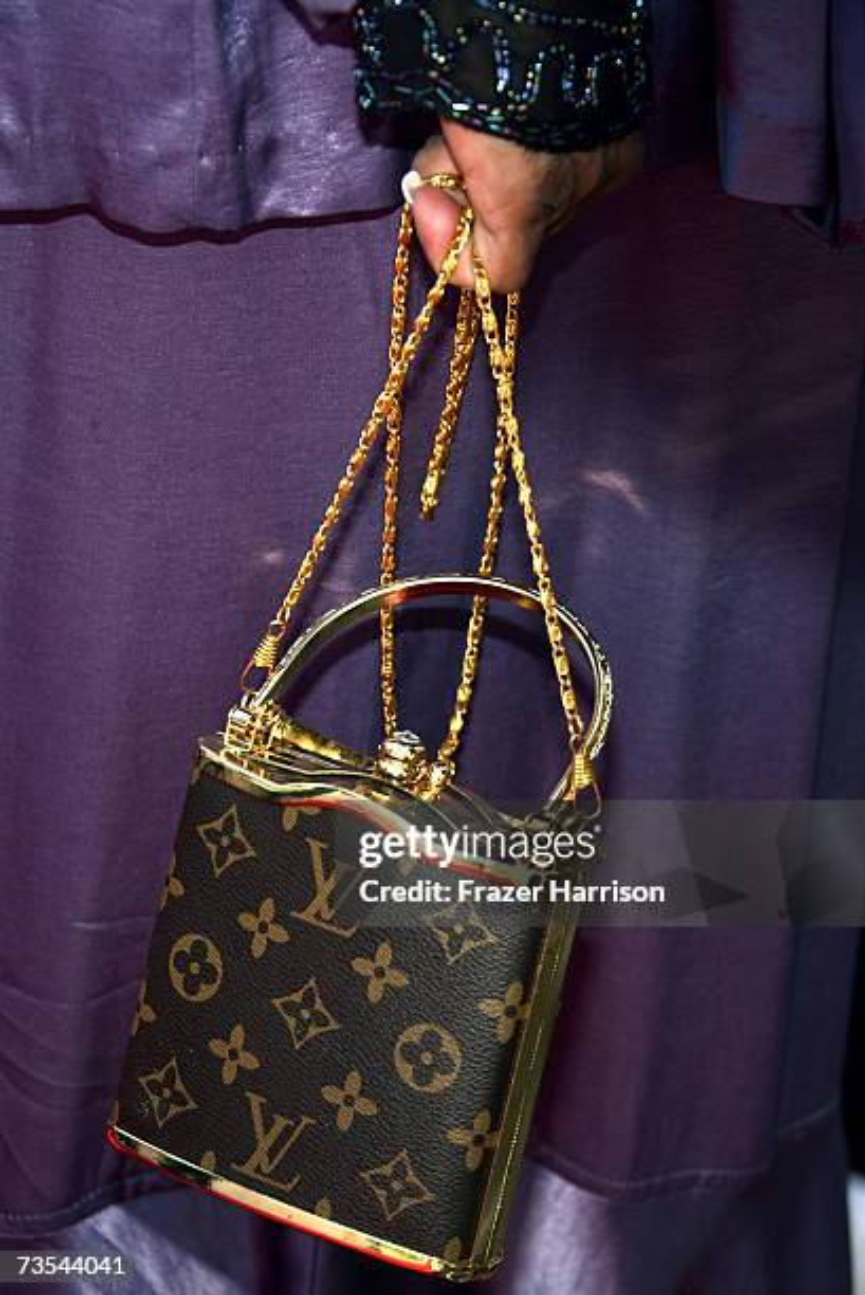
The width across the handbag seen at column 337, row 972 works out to 0.155 m.
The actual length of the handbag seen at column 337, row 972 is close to 0.400 m.
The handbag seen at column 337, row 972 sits 0.900 m from the camera.
